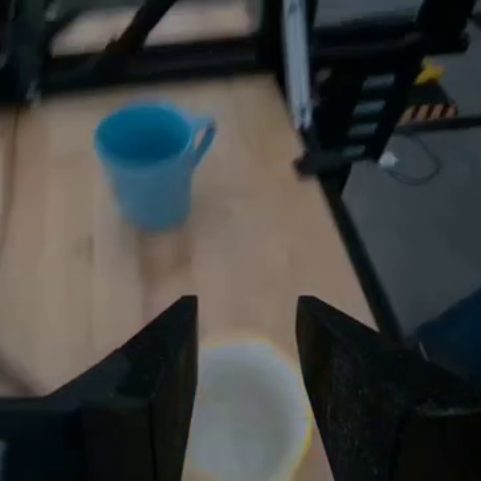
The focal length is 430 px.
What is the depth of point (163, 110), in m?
0.396
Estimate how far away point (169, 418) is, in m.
0.068
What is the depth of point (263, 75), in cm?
59.1
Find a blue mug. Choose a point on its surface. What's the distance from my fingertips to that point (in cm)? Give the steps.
Where the fingertips would meet: at (255, 320), depth ≈ 11.0 cm
Blue mug: at (146, 135), depth ≈ 41.5 cm
Forward = object depth - fingertip depth = 41.5 - 11.0 = 30.5 cm
Right of the fingertips ≈ -7.7 cm
Down from the fingertips ≈ -12.4 cm
Distance = √(forward² + right² + down²) = √(30.5² + (-7.7)² + (-12.4)²) = 33.8 cm
